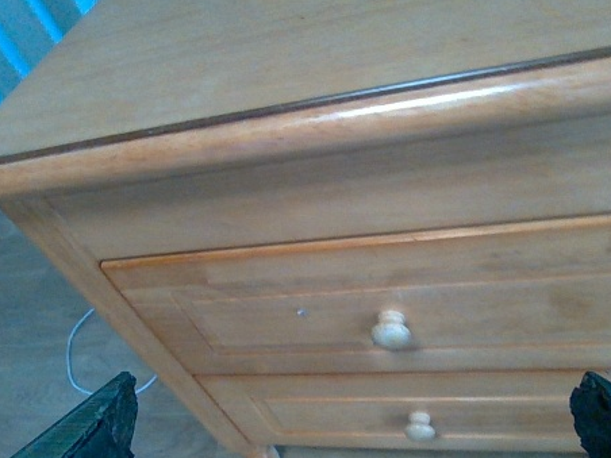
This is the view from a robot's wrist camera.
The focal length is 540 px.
- measured fingertip distance to the drawer near (476, 410) (cm): 37.1
